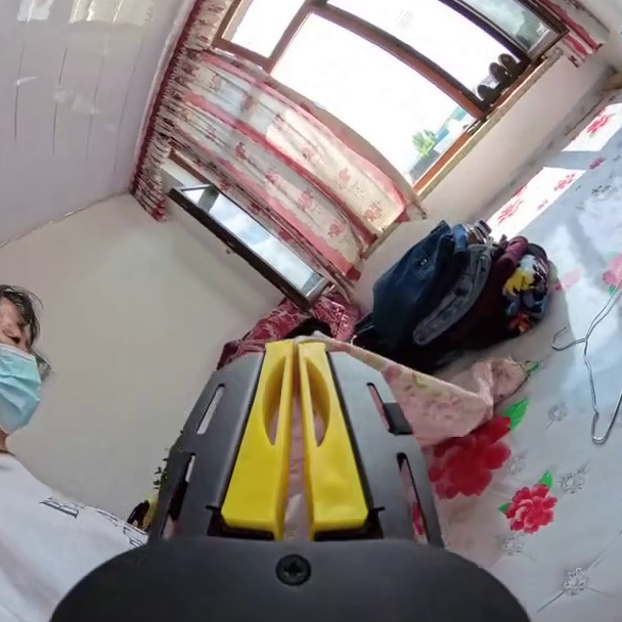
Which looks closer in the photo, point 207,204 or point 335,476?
point 335,476

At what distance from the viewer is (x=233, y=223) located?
7.300 feet

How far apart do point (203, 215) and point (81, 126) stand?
1185mm

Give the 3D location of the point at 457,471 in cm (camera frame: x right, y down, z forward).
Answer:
(30.4, 30.8, 48.0)

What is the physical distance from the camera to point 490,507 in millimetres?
353

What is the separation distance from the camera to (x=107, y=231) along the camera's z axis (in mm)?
2127

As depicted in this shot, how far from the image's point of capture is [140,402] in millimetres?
1578

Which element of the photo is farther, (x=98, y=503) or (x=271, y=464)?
(x=98, y=503)

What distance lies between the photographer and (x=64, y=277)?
1702 millimetres

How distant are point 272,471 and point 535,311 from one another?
768mm

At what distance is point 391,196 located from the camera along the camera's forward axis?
1905 millimetres

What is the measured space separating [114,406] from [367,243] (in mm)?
2107

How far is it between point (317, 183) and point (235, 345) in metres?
1.30

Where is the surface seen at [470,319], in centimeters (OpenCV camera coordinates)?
(43.5, 1.4, 72.7)

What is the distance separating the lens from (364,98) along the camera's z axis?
171.6 centimetres

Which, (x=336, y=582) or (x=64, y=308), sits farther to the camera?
(x=64, y=308)

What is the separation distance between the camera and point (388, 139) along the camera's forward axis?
6.088 feet
